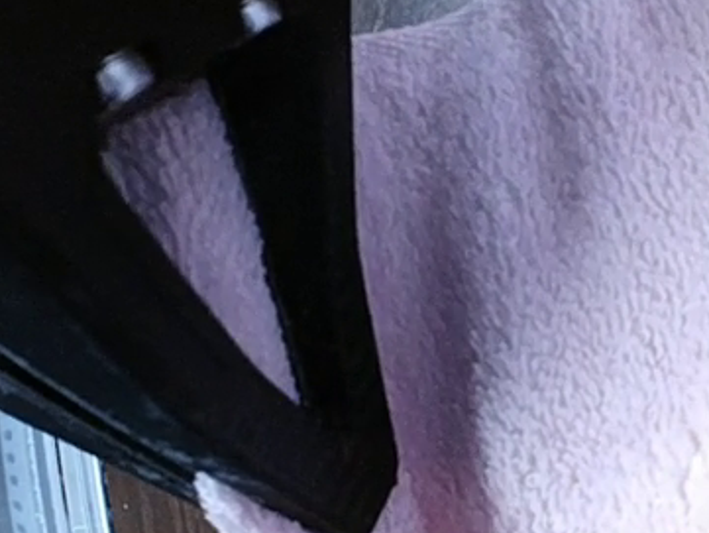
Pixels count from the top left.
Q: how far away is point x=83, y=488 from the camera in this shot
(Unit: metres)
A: 0.219 m, roughly.
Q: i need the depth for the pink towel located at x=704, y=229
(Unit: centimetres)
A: It's 7.5 cm away.
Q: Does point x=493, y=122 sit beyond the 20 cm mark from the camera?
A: no
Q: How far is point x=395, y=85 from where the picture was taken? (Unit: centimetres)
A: Its depth is about 10.0 cm.
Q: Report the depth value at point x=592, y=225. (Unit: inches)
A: 3.3 in or so.
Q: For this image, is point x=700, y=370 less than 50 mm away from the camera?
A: no
